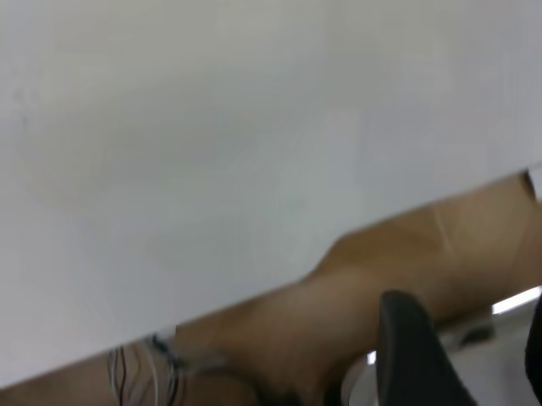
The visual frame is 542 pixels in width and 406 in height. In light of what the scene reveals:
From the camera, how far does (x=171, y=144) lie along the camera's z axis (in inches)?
17.99

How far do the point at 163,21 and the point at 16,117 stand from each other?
0.507ft

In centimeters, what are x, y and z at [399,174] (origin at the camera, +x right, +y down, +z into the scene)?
(10.7, -3.0, 45.5)

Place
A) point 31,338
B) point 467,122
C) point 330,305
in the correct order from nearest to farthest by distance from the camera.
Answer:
point 31,338, point 467,122, point 330,305

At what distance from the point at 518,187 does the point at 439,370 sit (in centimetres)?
110.8

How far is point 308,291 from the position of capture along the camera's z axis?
3.468ft

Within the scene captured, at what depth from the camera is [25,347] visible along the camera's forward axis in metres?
0.430

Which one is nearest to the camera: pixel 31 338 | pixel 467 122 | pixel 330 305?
pixel 31 338

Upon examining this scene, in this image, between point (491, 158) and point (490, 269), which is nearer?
point (491, 158)

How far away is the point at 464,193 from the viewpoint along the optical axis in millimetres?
455

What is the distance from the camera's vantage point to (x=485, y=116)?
0.463 m

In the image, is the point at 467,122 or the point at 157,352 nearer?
the point at 467,122

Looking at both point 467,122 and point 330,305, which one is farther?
point 330,305

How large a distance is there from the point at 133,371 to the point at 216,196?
746 mm

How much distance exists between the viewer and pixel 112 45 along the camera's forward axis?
46.9cm

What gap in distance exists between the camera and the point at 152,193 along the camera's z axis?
0.451 meters

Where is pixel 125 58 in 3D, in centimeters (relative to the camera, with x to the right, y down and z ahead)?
(-13.5, -13.5, 46.7)

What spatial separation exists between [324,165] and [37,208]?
250mm

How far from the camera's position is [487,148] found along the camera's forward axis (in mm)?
459

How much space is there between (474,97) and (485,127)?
0.029 meters

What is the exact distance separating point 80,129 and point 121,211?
0.270 ft

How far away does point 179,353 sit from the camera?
3.479 feet

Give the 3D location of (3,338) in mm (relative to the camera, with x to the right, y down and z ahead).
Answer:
(-224, 107, 431)
